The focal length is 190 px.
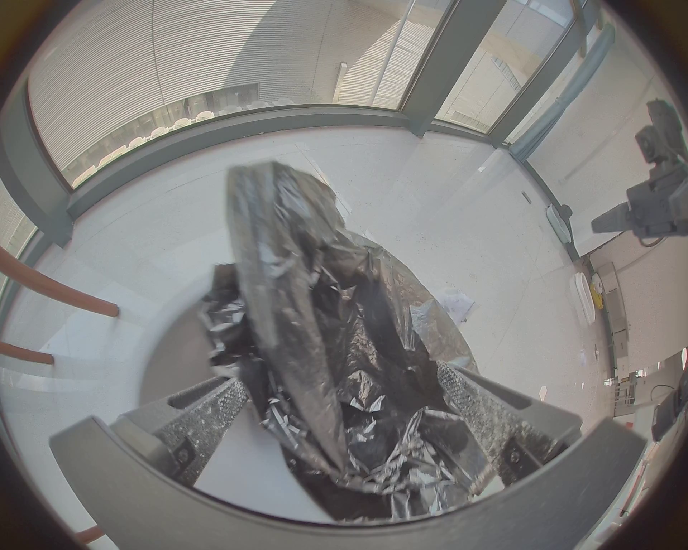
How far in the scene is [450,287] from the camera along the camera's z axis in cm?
47.7

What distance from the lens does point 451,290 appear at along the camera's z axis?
47.3cm
